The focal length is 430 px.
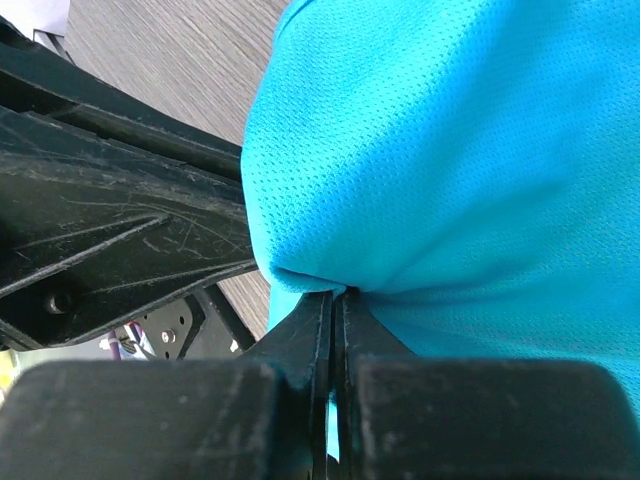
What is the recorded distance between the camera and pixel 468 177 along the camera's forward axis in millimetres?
101

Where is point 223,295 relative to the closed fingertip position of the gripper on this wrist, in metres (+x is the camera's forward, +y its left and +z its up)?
(0.153, 0.071, -0.021)

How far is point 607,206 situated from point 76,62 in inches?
18.60

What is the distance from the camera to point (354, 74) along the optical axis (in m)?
0.10

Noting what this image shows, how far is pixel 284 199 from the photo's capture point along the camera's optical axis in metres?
0.09

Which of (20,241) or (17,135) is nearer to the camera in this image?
(17,135)

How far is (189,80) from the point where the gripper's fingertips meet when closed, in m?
0.21

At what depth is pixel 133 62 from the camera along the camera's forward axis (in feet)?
1.13

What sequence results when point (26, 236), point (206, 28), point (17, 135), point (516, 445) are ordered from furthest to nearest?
point (206, 28), point (26, 236), point (17, 135), point (516, 445)

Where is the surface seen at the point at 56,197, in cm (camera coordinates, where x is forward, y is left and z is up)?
(10.1, 6.0, 1.0)

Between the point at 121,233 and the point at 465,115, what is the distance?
0.279 feet

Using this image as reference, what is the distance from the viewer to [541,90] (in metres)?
0.10

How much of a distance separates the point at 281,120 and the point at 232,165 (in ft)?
0.07

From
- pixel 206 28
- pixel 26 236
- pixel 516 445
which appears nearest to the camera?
pixel 516 445

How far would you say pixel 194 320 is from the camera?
0.30m

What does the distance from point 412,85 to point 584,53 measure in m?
0.05

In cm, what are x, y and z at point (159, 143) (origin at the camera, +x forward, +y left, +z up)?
(10.6, 3.8, 2.3)

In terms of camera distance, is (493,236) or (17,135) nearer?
(17,135)

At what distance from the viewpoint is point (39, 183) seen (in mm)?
97

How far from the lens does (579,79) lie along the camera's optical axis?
0.10 meters

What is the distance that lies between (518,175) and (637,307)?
52 millimetres

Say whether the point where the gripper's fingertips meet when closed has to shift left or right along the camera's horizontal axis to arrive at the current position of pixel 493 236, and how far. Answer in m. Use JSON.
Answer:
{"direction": "right", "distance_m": 0.041}

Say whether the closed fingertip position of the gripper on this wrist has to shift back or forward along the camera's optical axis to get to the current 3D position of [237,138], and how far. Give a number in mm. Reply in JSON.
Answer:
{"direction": "forward", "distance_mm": 113}

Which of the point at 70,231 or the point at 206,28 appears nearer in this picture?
the point at 70,231

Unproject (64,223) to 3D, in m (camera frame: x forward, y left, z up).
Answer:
(0.107, 0.061, 0.004)

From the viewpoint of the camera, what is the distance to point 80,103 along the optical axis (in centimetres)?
10.1
